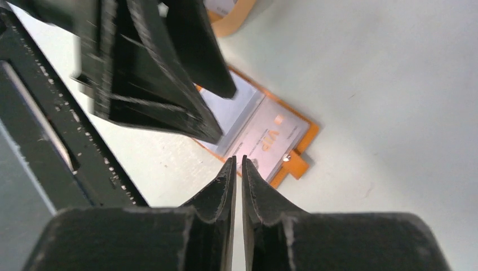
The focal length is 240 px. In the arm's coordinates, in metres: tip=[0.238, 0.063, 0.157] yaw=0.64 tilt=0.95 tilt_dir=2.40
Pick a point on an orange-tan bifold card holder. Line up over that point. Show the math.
Orange-tan bifold card holder: at (269, 132)
Going straight down, the gripper lands at: (268, 154)
Offset right in the image ≈ 0.001 m
Offset up in the image ≈ 0.025 m
Image right, in the arm's axes = (cos(yaw), sin(yaw)) = (cos(0.64), sin(0.64)) = (0.802, 0.597)
Image up, in the arm's axes = (-sin(yaw), cos(yaw)) = (-0.597, 0.802)
Move = offset right * image right + offset up * image up = 0.001 * (0.802, 0.597) + 0.025 * (-0.597, 0.802) = (-0.014, 0.021) m
Goal = tip + move = (0.238, 0.063) + (-0.014, 0.021) = (0.224, 0.084) m
Length of the move = sqrt((-0.014)^2 + 0.021^2) = 0.025 m
Lined up already (within 0.02 m)? 0.025 >= 0.02, so no
